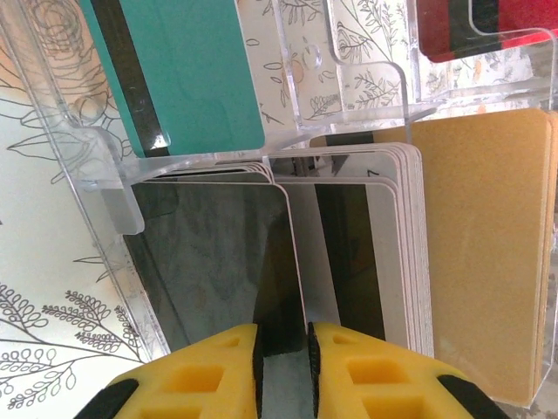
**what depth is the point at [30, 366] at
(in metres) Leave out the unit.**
0.097

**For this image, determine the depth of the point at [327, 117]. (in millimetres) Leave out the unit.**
169

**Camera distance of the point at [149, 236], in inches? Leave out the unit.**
4.1

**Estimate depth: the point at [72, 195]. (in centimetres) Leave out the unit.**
9.8

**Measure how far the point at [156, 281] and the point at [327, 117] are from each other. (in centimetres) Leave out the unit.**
11.1

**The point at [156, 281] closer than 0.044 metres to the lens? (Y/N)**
N.

